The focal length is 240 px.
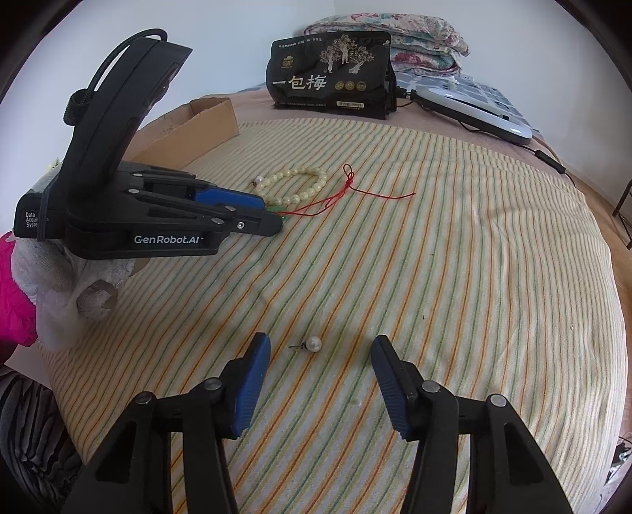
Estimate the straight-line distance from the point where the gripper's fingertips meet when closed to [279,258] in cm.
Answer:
6.5

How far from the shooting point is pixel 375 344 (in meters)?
0.112

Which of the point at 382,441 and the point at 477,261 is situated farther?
the point at 477,261

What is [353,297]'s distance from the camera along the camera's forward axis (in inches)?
5.60

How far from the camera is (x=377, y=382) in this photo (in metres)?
0.113

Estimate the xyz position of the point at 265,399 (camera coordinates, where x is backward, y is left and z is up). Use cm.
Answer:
(-11.2, 2.7, -6.5)

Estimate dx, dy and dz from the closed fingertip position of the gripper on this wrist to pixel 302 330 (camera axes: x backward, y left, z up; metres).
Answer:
(-0.004, 0.009, 0.006)

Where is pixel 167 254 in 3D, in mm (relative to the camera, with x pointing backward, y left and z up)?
(-95, 68, 9)

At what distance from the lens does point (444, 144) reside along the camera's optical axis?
244mm

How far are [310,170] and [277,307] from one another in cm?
14.0

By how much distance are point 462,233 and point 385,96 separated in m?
0.263

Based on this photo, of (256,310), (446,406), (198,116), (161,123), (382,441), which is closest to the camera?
(446,406)

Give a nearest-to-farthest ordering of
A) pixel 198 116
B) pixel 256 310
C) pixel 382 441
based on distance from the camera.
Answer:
pixel 382 441 < pixel 256 310 < pixel 198 116

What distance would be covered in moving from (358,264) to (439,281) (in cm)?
5.4

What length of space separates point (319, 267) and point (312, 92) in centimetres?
35.1

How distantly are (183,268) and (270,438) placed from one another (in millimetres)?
138

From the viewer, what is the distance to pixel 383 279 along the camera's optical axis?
147 mm

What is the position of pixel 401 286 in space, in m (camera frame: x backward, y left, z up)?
(-0.142, -0.051, -0.007)

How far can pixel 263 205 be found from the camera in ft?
0.635

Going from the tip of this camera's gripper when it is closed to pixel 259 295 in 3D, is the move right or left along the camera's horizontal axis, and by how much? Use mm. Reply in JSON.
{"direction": "left", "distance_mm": 38}

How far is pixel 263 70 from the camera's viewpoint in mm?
726

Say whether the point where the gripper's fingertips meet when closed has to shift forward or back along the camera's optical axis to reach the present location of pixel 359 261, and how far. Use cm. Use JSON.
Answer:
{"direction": "forward", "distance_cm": 2.7}

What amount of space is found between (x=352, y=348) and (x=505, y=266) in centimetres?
12.9

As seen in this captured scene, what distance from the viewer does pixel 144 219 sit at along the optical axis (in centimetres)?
8.1

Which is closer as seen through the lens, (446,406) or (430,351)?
(446,406)

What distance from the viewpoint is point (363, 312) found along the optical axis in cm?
13.6
